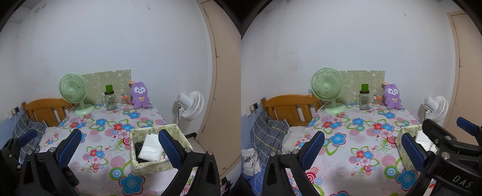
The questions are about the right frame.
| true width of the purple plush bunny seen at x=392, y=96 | 136 millimeters |
